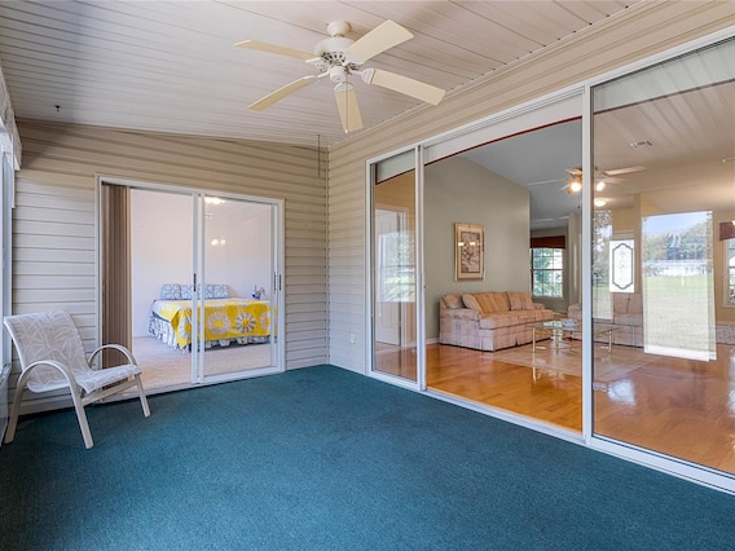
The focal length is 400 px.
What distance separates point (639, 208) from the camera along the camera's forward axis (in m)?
2.86

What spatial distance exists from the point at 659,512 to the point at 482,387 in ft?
7.16

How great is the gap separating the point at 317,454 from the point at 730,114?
324 cm

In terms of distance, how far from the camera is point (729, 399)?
244 centimetres

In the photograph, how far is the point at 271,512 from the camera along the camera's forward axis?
2.04 m

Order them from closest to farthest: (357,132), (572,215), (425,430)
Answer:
1. (425,430)
2. (357,132)
3. (572,215)

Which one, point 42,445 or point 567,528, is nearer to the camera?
point 567,528

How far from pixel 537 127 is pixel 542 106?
0.16 meters

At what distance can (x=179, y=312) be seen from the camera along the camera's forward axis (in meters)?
5.66

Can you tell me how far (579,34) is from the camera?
287cm

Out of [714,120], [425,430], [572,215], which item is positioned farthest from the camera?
[572,215]

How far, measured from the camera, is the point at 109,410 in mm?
3584

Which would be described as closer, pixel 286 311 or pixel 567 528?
pixel 567 528

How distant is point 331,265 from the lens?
541 cm

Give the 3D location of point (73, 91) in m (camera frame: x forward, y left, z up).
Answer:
(3.13, 2.38, 1.49)

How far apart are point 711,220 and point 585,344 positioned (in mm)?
1072

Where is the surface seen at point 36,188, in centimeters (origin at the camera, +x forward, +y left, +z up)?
(356, 305, 81)

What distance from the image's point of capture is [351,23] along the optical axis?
2.60 meters

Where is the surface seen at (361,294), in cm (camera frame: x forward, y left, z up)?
(492, 8, -23)

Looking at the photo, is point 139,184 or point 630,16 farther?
point 139,184

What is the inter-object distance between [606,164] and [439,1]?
161 cm

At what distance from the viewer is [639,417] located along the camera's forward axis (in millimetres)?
2980

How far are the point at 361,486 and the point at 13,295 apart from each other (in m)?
3.49
